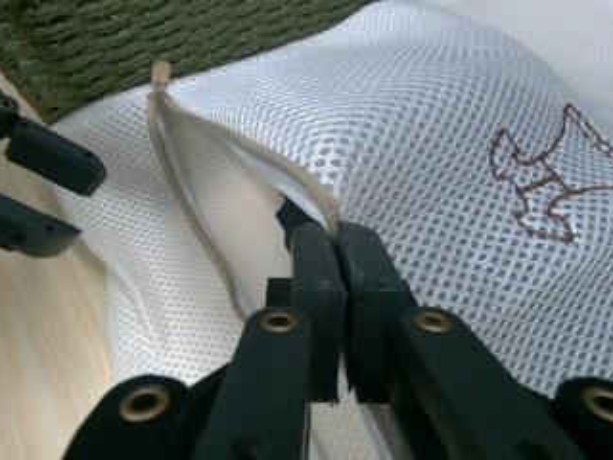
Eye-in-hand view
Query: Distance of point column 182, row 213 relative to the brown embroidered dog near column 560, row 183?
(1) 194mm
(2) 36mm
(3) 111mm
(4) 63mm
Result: 1
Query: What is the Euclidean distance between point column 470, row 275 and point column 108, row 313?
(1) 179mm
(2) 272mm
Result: 1
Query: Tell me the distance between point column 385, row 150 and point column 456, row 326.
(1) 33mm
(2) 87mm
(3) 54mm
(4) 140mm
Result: 2
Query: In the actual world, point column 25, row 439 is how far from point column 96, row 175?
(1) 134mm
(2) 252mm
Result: 1
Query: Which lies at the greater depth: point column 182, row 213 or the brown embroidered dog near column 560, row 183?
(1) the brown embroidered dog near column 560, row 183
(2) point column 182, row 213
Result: 2
